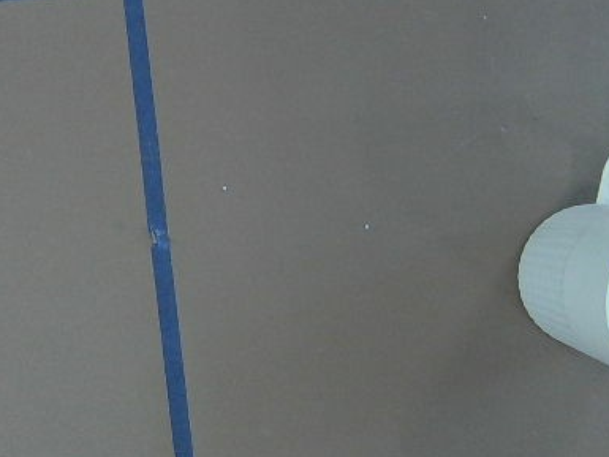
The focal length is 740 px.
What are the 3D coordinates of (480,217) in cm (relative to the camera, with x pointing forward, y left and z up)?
(40.6, -9.4, 0.6)

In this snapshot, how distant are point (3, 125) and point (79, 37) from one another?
6.1 cm

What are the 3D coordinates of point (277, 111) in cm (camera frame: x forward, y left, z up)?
(39.0, 1.4, 6.2)

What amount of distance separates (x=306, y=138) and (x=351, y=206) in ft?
0.144

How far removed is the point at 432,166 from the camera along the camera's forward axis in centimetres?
40.2

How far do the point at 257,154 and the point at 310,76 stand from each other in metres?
0.050

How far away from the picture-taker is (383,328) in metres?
0.401

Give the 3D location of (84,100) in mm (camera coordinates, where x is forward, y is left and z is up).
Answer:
(376, 114, 67)

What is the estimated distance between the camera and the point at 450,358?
16.00 inches

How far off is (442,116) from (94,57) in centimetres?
18.7

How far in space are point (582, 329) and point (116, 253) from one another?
0.230m

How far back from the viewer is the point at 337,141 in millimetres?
394

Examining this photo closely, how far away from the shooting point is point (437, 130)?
401 millimetres

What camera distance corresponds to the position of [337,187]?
39.5 centimetres

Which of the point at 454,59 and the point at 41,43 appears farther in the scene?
the point at 454,59

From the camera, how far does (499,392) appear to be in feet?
1.347

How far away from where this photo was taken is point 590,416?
0.418 metres

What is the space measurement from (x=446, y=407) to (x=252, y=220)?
0.147m

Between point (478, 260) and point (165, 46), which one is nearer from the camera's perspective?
point (165, 46)

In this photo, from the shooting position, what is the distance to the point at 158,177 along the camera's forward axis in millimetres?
383
